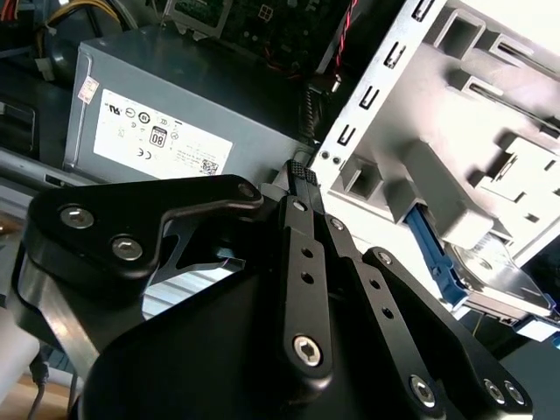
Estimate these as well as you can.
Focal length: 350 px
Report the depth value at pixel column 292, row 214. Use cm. It's 11.9 centimetres away.
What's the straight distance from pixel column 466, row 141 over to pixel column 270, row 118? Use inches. Estimated: 9.7 inches.
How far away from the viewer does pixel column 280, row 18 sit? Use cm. About 29.1 centimetres.
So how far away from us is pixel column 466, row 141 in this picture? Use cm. 35.7 centimetres.
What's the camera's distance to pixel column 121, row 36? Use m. It's about 0.215 metres away.
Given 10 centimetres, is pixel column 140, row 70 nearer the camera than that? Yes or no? No.
